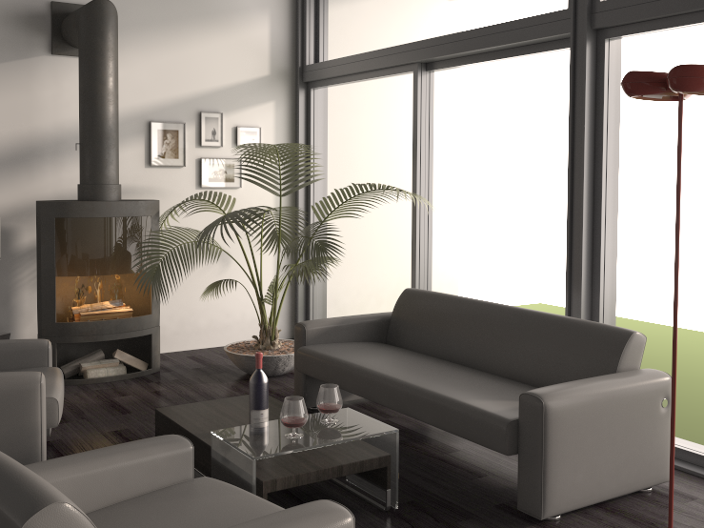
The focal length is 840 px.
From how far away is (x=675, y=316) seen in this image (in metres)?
2.97

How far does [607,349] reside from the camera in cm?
394

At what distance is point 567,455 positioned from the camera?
349cm

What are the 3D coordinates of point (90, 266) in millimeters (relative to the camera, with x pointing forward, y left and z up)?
(5713, 1756, -14)

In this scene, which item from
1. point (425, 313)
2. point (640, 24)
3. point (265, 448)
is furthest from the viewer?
point (425, 313)

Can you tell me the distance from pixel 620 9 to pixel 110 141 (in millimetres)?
3421

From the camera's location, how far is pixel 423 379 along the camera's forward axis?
4.17m

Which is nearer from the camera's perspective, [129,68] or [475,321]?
[475,321]

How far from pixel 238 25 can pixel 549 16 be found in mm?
3036

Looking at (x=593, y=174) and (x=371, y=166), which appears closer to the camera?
(x=593, y=174)

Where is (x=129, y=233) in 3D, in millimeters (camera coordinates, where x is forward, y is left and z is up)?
(5833, 1535, 215)

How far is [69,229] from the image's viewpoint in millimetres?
5646

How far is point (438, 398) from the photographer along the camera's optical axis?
12.8ft

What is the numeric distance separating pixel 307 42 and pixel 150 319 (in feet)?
8.87

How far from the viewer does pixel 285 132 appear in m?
7.21

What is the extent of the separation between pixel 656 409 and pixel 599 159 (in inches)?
56.2

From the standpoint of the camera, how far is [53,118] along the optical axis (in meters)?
6.18

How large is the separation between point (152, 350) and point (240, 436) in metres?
2.76

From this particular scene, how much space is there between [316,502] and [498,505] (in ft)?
5.33

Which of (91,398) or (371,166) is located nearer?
(91,398)

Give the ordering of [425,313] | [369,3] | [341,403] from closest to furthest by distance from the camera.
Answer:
[341,403]
[425,313]
[369,3]

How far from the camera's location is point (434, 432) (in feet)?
15.6

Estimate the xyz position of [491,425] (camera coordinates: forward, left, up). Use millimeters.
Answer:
(3589, -586, -678)
